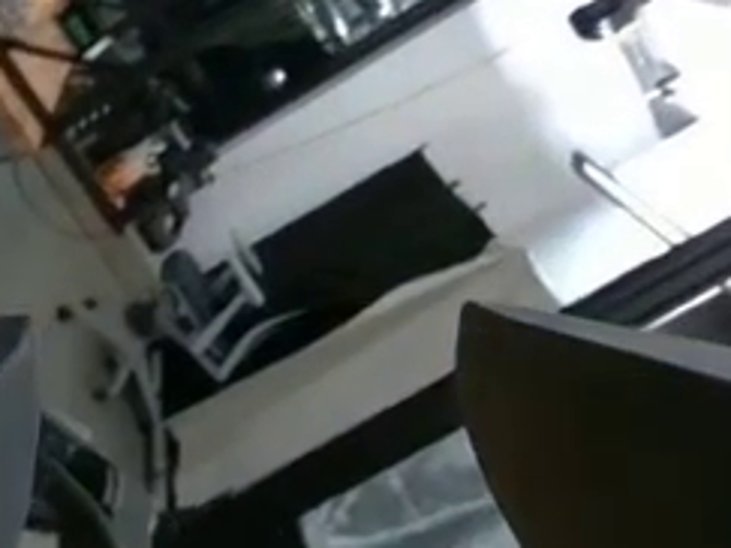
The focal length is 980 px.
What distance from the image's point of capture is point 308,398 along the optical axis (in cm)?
372.4

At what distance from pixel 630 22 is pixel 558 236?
117.8cm

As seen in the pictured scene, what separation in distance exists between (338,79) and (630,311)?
4653mm

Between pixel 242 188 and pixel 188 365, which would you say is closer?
pixel 188 365

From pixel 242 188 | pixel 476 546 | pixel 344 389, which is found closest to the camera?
pixel 476 546

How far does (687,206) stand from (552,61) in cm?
110.6

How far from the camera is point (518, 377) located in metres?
0.095

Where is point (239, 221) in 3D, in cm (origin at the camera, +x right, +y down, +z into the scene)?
(-66.6, -27.4, 505.5)

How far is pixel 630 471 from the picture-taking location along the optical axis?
0.080 meters

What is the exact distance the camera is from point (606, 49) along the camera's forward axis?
540.8cm

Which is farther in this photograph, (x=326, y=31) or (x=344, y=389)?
(x=326, y=31)

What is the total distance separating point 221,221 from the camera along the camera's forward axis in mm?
4831

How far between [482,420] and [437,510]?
330.0 centimetres

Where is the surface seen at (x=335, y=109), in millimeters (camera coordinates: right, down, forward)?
(-176, -886, 5290)

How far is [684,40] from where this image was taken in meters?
5.065

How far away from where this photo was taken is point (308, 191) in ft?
17.048

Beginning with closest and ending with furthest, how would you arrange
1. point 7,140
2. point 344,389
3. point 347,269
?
point 7,140 < point 344,389 < point 347,269

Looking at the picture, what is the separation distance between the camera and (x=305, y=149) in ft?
17.172

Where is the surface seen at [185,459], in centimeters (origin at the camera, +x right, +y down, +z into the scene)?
(-71.6, 72.4, 383.8)

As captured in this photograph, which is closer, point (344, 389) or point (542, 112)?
point (344, 389)

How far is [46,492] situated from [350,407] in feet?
10.724

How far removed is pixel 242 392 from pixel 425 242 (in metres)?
1.115

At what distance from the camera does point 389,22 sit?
543.0 centimetres
